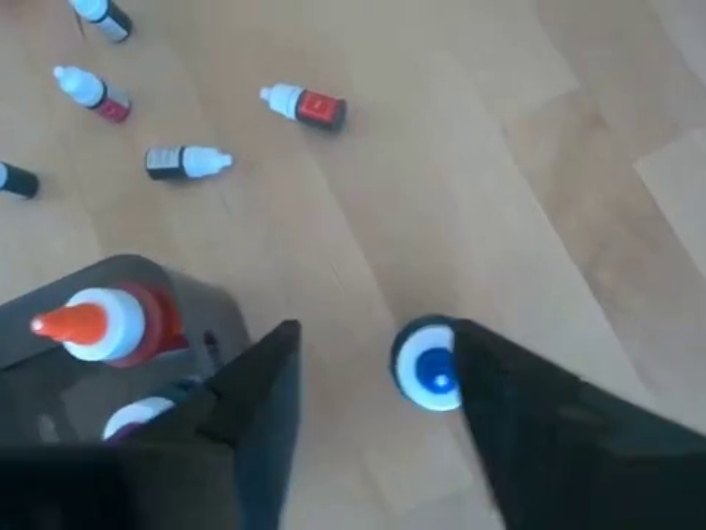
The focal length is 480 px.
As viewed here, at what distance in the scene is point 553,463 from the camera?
0.068 meters

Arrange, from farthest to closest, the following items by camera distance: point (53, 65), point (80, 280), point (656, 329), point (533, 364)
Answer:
point (53, 65), point (656, 329), point (80, 280), point (533, 364)

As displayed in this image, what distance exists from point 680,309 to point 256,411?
237 mm

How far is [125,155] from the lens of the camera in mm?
288

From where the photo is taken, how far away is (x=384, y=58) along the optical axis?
27.0 centimetres

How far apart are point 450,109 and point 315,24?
0.095m

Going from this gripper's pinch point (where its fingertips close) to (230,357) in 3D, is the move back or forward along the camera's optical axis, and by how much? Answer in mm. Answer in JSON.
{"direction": "forward", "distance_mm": 111}

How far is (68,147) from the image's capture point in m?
0.295

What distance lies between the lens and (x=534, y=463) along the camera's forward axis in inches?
2.87

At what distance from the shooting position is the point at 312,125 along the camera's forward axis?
0.894 feet

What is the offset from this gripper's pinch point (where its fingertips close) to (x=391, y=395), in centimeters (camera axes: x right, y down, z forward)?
(1.5, 4.9, 14.2)

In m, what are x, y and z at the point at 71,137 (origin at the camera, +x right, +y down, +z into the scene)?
(-0.180, -0.081, 0.295)

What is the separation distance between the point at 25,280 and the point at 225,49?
0.191m

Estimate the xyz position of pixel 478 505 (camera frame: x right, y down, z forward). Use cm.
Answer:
(6.2, 12.0, 24.1)

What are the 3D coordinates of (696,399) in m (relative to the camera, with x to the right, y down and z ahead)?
(0.160, 0.063, 0.229)

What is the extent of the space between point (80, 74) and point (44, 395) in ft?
0.622

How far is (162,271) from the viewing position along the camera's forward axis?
187mm

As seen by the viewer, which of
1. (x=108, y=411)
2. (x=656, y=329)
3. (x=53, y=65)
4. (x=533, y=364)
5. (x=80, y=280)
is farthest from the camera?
(x=53, y=65)

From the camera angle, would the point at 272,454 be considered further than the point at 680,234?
No

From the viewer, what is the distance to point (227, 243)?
274mm

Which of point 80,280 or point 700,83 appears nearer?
point 80,280

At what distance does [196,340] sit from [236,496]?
13.6cm

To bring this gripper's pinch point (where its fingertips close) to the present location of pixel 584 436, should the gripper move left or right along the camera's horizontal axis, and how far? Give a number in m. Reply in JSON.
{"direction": "right", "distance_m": 0.024}

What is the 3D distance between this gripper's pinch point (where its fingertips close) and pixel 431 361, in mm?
55

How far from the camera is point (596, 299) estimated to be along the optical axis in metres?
0.241

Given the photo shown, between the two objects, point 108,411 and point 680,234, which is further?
point 108,411

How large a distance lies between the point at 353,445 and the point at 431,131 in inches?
6.80
